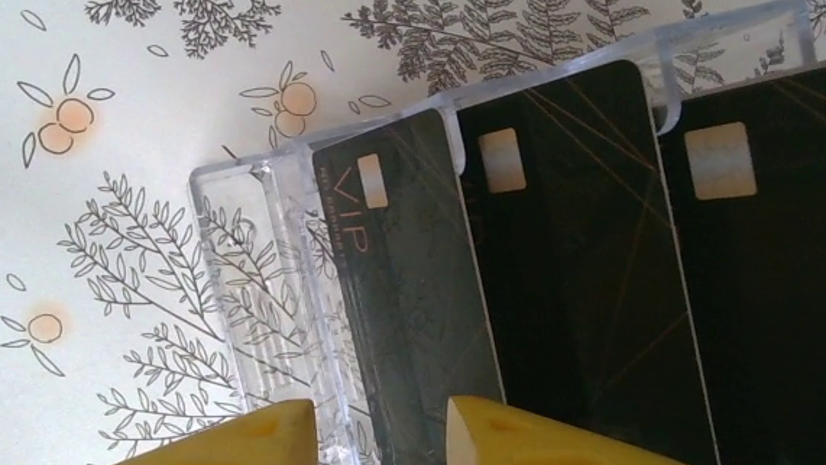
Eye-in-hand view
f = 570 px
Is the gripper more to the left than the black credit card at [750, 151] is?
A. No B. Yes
B
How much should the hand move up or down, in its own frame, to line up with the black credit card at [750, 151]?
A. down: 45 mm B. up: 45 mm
B
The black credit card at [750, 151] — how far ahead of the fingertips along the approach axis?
6 mm
